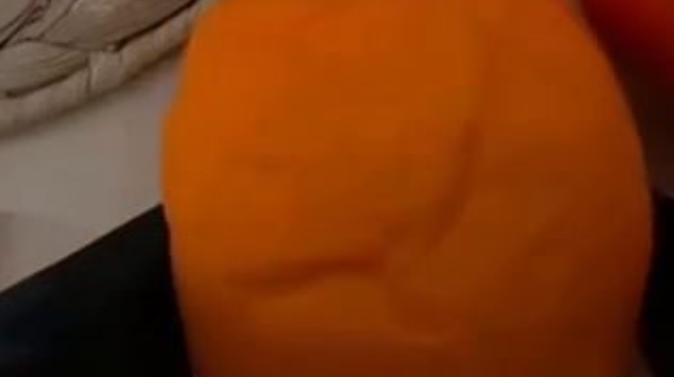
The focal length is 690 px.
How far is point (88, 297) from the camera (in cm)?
6.8
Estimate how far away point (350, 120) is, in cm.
7.8
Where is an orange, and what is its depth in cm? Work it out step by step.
Location: (408, 209)
Edge pixels: (171, 233), (642, 168)
Size in pixels = √((642 − 171)² + (233 − 168)²) = 475 px
Real size ≈ 5.7 cm
Depth = focal length × real size / size in pixels = 690 × 5.7 / 475 = 8.3 cm
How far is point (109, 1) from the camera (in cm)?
15.8
